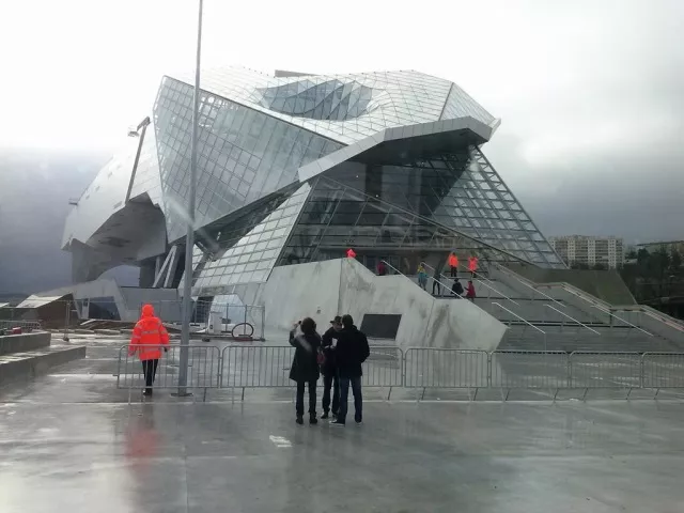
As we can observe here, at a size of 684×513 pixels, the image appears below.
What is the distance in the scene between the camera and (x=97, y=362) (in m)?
16.7

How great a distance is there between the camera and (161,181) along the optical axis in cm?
5075

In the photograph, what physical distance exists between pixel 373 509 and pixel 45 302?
44378 millimetres

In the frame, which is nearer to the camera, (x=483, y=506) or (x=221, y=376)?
(x=483, y=506)

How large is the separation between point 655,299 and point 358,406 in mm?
29273

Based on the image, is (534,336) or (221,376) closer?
(221,376)

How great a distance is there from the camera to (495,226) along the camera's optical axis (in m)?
39.8

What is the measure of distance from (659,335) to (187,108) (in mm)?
39601

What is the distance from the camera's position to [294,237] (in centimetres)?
3338

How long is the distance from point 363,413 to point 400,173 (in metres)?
32.5

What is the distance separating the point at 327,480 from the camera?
585 centimetres

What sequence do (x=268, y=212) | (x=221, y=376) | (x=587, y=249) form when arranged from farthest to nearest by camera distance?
(x=587, y=249)
(x=268, y=212)
(x=221, y=376)

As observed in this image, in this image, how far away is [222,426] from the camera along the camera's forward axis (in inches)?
332

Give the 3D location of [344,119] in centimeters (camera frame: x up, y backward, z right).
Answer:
(1082, -4906, 21)

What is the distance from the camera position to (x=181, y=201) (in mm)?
48844

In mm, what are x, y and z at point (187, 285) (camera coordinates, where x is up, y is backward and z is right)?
(-585, -12398, -3074)

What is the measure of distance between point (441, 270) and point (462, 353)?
19035mm

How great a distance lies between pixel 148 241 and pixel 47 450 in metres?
64.9

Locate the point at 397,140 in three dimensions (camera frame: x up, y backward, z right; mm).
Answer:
(6580, -35344, 3123)

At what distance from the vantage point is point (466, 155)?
144 feet

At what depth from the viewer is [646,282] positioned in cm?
3472

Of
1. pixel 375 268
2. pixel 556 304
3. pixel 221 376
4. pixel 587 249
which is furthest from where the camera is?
pixel 587 249

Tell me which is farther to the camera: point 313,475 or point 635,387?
point 635,387
